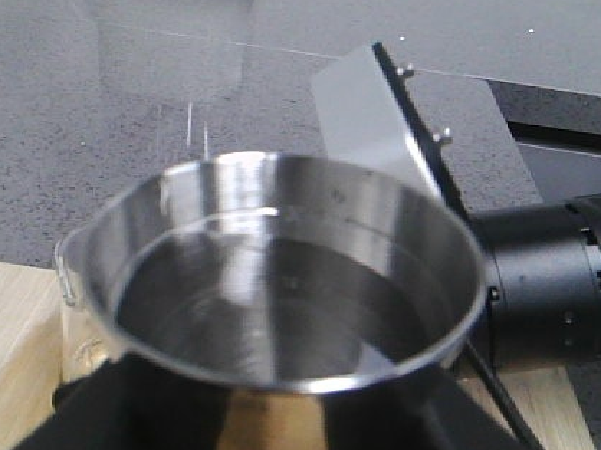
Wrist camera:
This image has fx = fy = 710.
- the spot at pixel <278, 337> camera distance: 11.4 centimeters
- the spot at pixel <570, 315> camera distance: 24.2 centimeters
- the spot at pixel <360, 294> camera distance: 11.1 centimeters
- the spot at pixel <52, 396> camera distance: 26.1 centimeters
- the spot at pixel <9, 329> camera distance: 28.3 centimeters
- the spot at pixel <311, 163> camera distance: 10.9 centimeters
